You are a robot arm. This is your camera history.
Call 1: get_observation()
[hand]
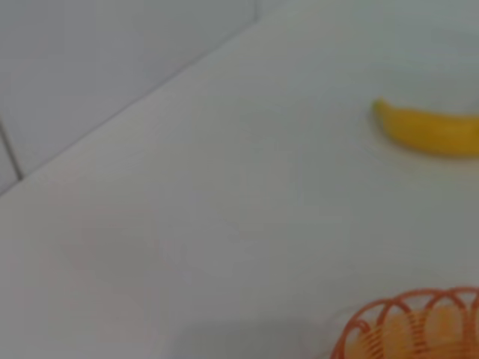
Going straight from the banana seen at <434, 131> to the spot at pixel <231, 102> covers 21.1 centimeters.
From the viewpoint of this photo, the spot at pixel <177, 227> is 37.9 centimeters away.
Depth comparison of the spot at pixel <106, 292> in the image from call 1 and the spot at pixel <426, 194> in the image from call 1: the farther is the spot at pixel <426, 194> in the image from call 1.
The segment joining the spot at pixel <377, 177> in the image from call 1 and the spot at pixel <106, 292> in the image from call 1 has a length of 25.2 centimeters.
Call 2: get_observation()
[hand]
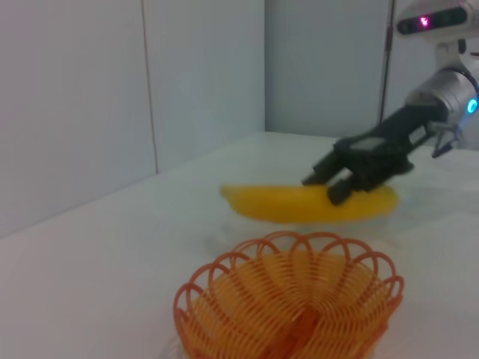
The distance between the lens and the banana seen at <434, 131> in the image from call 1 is 42.6 centimeters.
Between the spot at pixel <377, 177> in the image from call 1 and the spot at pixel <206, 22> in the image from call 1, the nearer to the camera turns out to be the spot at pixel <377, 177> in the image from call 1.
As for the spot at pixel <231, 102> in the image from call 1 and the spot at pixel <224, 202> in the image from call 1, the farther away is the spot at pixel <231, 102> in the image from call 1.
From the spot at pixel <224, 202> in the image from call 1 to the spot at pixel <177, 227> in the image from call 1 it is 4.7 centimeters.
